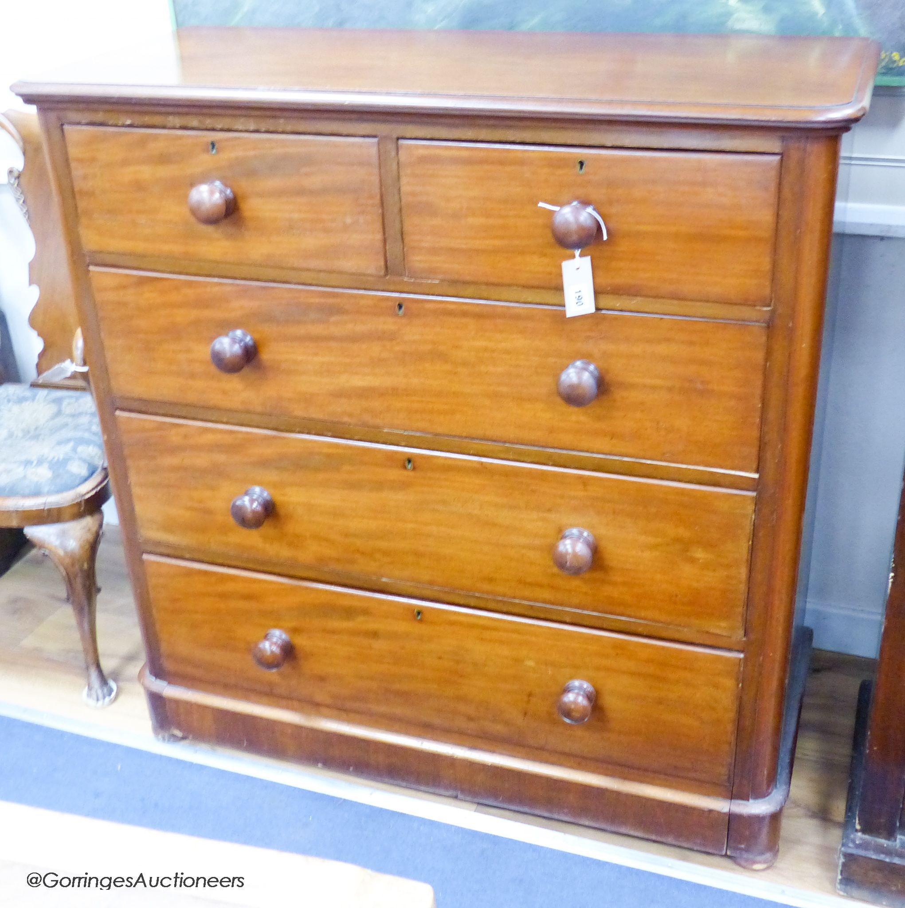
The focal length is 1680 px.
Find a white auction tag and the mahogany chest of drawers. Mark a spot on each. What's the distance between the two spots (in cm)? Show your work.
White auction tag: at (578, 286), depth ≈ 226.0 cm
Mahogany chest of drawers: at (468, 404), depth ≈ 240.5 cm
Difference across the image ≈ 21.3 cm
Depth difference = 240.5 - 226.0 = 14.5 cm
Total distance = sqrt(difference across the image^2 + depth difference^2) = sqrt(21.3^2 + 14.5^2) = 25.8 cm
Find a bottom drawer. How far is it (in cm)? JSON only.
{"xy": [453, 674], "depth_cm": 262.9}
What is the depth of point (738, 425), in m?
2.287
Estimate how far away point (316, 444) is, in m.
2.528
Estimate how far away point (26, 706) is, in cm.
306.6
